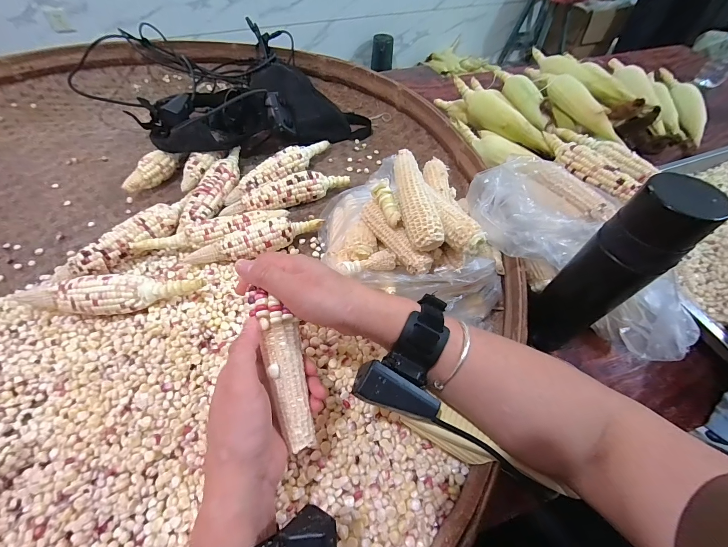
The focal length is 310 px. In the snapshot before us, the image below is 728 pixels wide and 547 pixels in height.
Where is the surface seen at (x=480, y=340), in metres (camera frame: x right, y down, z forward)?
(0.099, 0.057, 0.265)

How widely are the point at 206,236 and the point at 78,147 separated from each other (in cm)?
44.9

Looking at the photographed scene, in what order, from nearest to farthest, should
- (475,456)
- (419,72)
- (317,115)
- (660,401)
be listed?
(475,456)
(660,401)
(317,115)
(419,72)

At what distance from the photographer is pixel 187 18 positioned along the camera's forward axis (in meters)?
1.744

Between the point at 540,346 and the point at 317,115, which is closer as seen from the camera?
the point at 540,346

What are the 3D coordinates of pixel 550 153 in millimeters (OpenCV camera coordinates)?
(346, -223, 581)

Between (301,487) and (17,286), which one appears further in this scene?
(17,286)

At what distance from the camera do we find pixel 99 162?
2.045 ft

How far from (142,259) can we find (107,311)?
111mm

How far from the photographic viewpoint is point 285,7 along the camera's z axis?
1886mm

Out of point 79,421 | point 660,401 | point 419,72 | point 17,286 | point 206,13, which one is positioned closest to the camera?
point 79,421

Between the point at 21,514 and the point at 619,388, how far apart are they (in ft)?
2.199

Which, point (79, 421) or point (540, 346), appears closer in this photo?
point (79, 421)

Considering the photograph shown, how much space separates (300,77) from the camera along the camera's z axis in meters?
0.672

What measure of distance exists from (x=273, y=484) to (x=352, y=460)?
4.47 inches

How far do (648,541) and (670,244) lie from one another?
216 mm

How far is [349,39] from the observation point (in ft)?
7.067

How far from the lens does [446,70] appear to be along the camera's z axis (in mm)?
2305

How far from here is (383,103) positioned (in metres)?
0.716

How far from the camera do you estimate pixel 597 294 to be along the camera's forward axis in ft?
1.131

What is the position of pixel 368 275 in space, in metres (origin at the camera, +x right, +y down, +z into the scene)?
(0.005, 0.002, 0.362)

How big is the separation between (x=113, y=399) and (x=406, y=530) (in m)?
0.343

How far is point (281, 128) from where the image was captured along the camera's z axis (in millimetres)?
600
